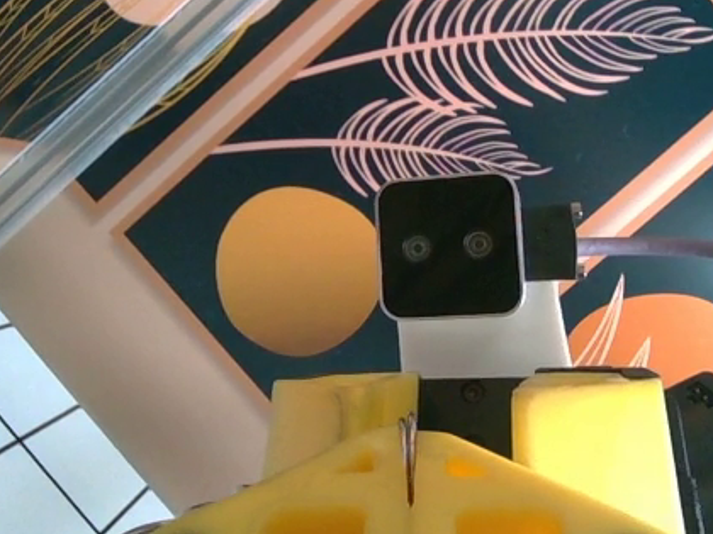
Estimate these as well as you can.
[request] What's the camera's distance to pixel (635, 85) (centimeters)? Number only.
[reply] 64.9
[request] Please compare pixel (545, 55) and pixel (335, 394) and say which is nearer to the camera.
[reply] pixel (335, 394)
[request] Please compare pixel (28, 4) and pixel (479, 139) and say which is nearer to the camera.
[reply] pixel (28, 4)
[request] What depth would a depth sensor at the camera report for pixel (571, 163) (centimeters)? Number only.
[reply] 66.5
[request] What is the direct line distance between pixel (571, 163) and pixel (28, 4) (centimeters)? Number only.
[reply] 50.0
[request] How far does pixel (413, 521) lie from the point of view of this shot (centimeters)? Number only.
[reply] 6.9
